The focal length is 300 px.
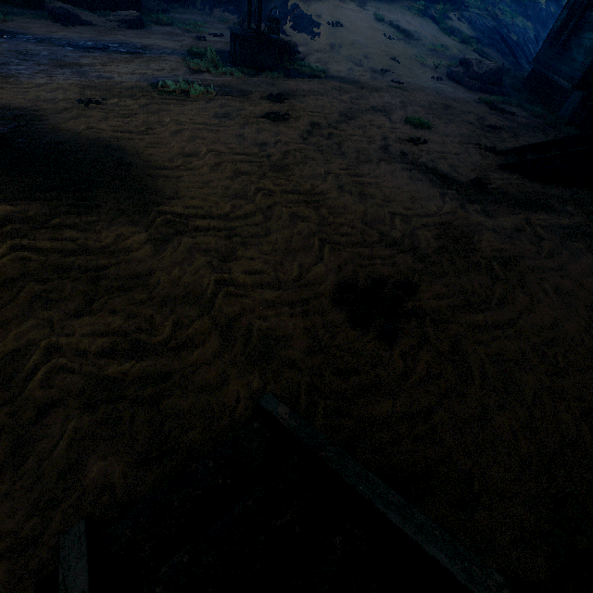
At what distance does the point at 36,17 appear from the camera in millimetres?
10070

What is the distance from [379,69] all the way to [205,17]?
1090 cm

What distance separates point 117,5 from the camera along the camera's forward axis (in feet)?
44.0

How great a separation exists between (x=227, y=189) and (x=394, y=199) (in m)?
2.56

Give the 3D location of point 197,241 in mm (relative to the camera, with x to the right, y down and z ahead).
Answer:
(-1098, -613, 3299)

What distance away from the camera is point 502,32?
23.8 metres

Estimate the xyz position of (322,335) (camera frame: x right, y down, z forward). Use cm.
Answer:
(24, 35, 267)

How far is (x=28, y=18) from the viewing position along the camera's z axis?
9.95m

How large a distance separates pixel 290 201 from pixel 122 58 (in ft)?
27.0

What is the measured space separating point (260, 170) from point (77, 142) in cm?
278

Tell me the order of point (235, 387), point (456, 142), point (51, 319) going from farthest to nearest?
point (456, 142) > point (51, 319) > point (235, 387)

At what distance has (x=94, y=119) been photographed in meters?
5.12

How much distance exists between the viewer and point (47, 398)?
197cm

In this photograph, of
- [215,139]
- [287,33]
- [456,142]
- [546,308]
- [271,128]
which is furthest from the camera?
[287,33]

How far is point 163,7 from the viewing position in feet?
51.2

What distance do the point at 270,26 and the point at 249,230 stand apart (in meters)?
9.38

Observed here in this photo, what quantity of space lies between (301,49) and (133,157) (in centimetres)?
1334

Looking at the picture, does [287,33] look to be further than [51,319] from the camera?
Yes

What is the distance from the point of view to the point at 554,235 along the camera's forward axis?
4090 mm

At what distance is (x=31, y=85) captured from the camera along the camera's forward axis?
5660 mm

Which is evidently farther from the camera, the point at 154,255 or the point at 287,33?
the point at 287,33

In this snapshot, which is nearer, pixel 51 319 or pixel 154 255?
pixel 51 319

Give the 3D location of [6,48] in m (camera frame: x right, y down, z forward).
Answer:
(-7.23, -6.18, 7.40)
